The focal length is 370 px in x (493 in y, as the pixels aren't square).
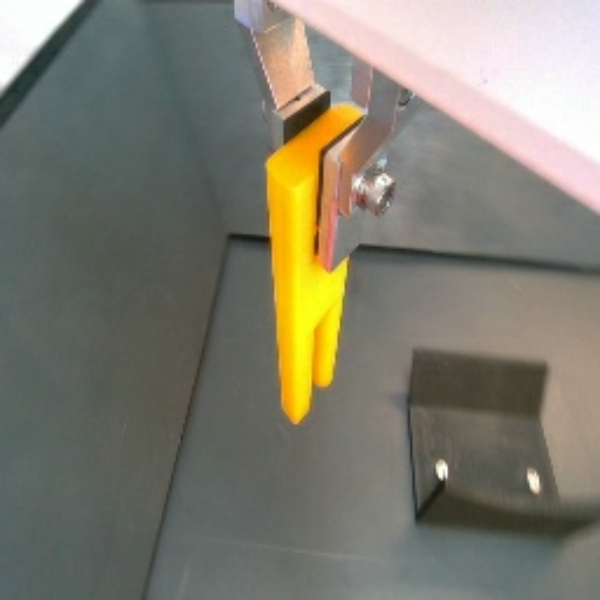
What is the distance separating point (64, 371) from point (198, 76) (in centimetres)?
28.7

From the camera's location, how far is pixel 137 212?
0.349 meters

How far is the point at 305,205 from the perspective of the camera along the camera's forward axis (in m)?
0.129

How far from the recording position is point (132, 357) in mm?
310

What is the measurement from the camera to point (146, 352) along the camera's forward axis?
0.321 meters

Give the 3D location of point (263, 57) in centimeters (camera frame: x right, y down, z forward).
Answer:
(-0.9, -5.9, 11.7)

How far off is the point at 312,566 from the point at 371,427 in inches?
4.04

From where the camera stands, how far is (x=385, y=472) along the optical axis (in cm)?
31.9

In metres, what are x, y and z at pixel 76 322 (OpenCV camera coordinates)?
(-0.168, 0.012, 0.282)

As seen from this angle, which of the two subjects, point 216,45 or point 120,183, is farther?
point 216,45

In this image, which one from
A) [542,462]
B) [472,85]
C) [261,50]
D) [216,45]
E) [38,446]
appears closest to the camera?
[472,85]

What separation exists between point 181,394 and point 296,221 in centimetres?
24.7

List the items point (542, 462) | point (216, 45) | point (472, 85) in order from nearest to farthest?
point (472, 85) → point (542, 462) → point (216, 45)

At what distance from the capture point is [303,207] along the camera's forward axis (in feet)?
0.422

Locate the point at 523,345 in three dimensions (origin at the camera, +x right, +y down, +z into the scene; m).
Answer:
(0.238, 0.033, 0.375)

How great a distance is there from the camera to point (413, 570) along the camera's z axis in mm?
284

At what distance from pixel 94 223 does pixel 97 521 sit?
0.588 ft

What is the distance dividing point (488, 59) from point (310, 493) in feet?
0.955

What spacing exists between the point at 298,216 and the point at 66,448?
0.229m

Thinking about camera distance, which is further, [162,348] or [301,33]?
[162,348]

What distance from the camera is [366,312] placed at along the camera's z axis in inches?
15.60

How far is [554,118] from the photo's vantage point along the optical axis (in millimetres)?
61

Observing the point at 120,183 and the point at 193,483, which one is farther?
the point at 120,183
